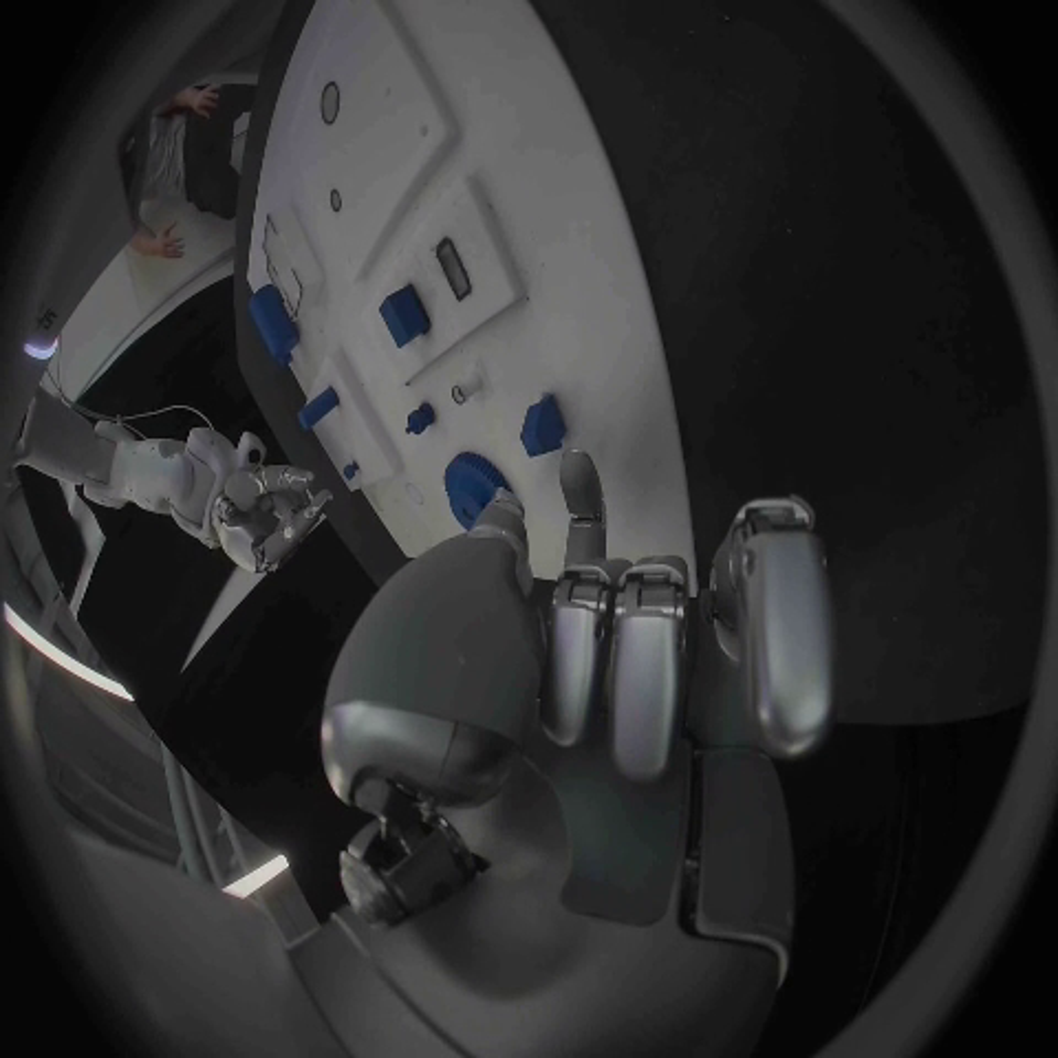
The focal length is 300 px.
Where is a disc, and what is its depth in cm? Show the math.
Pixel: (474, 488)
Edge pixels: (450, 504), (493, 463)
Apparent size = √((493 − 450)² + (504 − 463)²) = 59 px
Physical size ≈ 4.1 cm
Depth = focal length × physical size / apparent size = 300 × 4.1 / 59 = 20.8 cm
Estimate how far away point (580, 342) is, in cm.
12.2
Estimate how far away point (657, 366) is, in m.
0.111
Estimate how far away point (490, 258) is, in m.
0.108
